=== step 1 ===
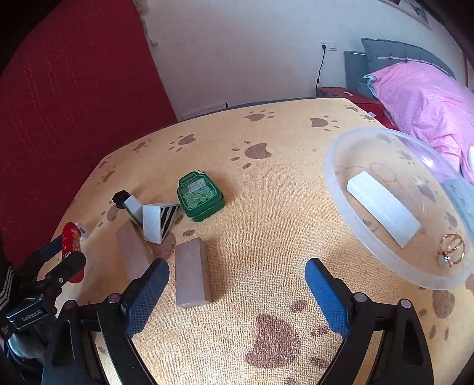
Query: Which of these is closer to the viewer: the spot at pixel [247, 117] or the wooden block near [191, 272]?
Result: wooden block near [191, 272]
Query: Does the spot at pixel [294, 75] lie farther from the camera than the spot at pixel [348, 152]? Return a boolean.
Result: true
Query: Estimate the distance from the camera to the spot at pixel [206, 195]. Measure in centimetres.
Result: 19
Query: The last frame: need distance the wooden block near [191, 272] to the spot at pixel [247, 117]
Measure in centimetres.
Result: 32
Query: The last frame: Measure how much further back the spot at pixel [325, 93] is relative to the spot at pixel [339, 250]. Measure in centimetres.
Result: 92
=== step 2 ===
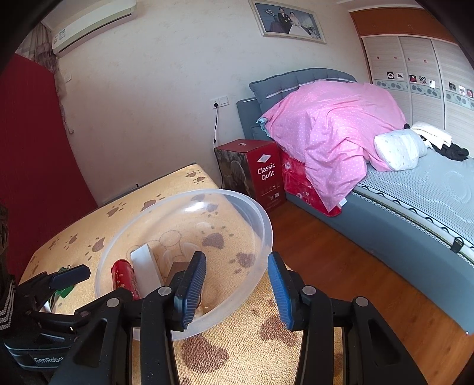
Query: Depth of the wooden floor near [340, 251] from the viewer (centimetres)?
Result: 94
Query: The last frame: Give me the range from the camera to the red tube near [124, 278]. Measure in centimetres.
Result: 16
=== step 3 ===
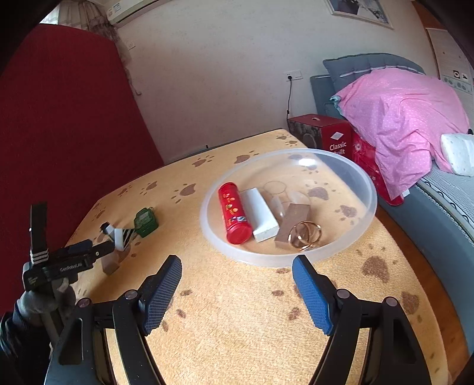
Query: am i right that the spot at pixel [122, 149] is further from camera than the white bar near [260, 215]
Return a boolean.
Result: true
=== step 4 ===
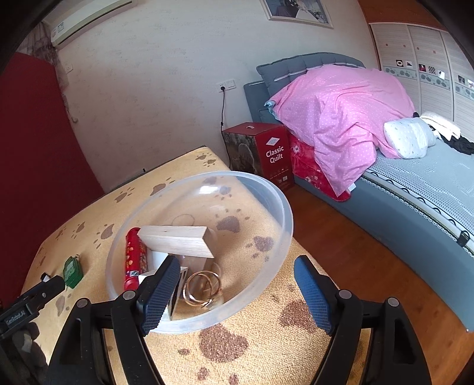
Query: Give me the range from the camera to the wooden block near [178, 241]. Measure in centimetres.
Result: 17
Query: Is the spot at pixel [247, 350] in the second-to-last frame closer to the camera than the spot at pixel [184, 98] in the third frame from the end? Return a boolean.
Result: true
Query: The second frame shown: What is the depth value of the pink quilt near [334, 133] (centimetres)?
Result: 80
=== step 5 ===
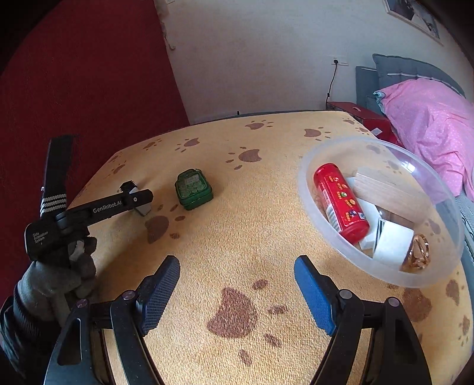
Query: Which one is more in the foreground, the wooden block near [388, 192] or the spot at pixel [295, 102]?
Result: wooden block near [388, 192]
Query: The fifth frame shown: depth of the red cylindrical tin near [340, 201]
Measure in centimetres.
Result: 15
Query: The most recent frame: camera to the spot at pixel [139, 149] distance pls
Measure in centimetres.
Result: 46
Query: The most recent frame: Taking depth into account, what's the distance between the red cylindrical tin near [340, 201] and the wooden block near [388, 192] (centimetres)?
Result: 6
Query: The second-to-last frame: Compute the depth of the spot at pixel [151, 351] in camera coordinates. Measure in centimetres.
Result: 12
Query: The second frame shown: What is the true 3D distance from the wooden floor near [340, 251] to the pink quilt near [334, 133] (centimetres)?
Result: 67
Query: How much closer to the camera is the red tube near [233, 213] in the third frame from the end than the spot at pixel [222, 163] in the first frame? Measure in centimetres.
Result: 4
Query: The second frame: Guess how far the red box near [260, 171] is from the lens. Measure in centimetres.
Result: 127
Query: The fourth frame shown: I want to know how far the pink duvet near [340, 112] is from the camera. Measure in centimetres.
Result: 75
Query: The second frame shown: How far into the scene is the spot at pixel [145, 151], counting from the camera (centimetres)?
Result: 138
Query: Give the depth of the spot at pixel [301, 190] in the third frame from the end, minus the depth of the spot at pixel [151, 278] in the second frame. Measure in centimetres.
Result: 9
